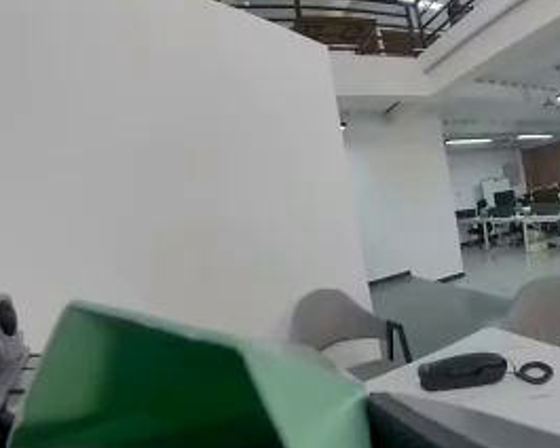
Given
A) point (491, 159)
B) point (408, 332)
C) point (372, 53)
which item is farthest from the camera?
point (491, 159)

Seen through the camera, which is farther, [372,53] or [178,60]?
[372,53]

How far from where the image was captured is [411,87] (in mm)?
3168

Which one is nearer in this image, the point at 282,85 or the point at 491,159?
the point at 282,85

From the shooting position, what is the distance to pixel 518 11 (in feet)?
5.912

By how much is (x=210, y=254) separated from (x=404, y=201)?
12.203 ft

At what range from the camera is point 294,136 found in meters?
1.519

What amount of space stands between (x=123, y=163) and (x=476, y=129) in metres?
5.384

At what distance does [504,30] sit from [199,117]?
2510mm

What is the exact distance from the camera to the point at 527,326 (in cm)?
85.1

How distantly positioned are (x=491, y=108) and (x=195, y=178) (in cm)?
481.1

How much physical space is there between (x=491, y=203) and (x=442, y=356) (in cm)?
516.1

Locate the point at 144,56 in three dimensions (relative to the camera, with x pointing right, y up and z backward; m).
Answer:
(-0.633, 0.747, -1.373)

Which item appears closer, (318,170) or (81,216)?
(81,216)

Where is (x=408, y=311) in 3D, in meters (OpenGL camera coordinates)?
(1.351, -0.946, -3.125)

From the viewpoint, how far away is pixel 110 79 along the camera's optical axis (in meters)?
1.333

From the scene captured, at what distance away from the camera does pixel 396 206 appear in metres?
4.415

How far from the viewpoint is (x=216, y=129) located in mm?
1432

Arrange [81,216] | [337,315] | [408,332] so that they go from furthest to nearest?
[408,332]
[337,315]
[81,216]

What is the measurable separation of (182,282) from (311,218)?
25.42 inches

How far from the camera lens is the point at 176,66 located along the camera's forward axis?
1403mm

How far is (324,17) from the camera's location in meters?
3.367

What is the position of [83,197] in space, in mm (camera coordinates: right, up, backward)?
(-818, 113, -1292)
